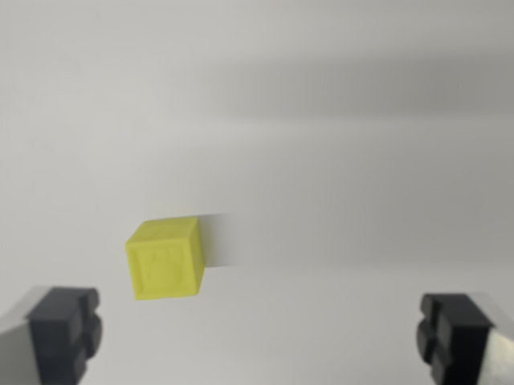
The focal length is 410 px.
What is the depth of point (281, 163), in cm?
37.6
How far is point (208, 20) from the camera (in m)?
0.343
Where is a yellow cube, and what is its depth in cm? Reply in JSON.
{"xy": [163, 249], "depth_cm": 34.7}
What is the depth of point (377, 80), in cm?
35.6
